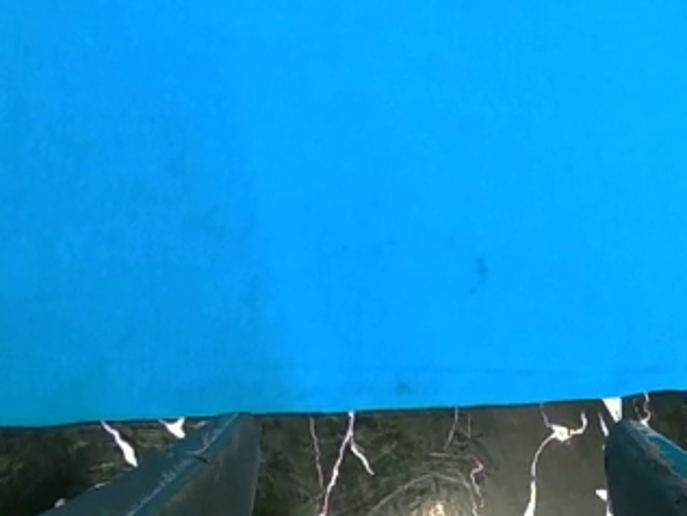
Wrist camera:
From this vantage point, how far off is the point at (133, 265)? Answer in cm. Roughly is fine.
23
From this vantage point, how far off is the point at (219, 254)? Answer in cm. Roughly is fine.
24
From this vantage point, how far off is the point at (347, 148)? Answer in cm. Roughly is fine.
27
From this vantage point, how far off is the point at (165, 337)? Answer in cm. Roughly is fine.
22
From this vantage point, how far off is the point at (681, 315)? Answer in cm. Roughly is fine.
31
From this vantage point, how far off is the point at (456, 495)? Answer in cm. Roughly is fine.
25
